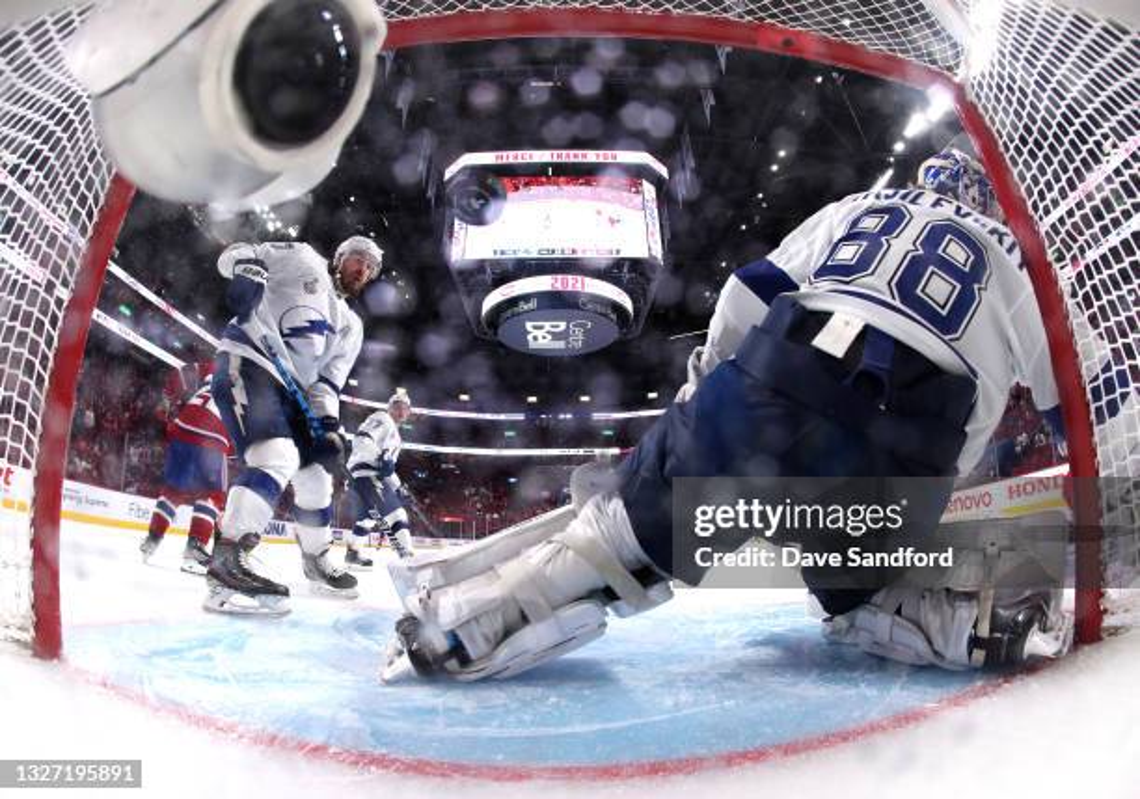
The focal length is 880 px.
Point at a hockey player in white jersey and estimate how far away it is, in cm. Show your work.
Pixel: (787, 408)
Edge pixels: (390, 677), (1027, 280)
Apparent size = √((1027 − 390)² + (677 − 280)²) = 751 px
Actual size ≈ 167.2 cm
Depth = focal length × actual size ÷ apparent size = 880 × 167.2 ÷ 751 = 195.9 cm
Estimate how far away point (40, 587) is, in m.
1.892
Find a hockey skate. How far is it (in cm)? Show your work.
Pixel: (1023, 632)
Edge pixels: (971, 647), (1070, 617)
Apparent size = √((1070 − 971)² + (647 − 617)²) = 103 px
Actual size ≈ 22.5 cm
Depth = focal length × actual size ÷ apparent size = 880 × 22.5 ÷ 103 = 192.2 cm
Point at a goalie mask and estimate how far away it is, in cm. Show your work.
Pixel: (960, 179)
Edge pixels: (932, 157), (1004, 216)
Apparent size = √((1004 − 932)² + (216 − 157)²) = 93 px
Actual size ≈ 25.7 cm
Depth = focal length × actual size ÷ apparent size = 880 × 25.7 ÷ 93 = 243.2 cm
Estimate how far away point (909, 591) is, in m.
2.080
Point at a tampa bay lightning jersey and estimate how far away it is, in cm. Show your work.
Pixel: (906, 293)
Edge pixels: (738, 270), (1044, 326)
Apparent size = √((1044 − 738)² + (326 − 270)²) = 311 px
Actual size ≈ 72.5 cm
Depth = focal length × actual size ÷ apparent size = 880 × 72.5 ÷ 311 = 205.1 cm
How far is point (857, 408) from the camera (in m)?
1.851
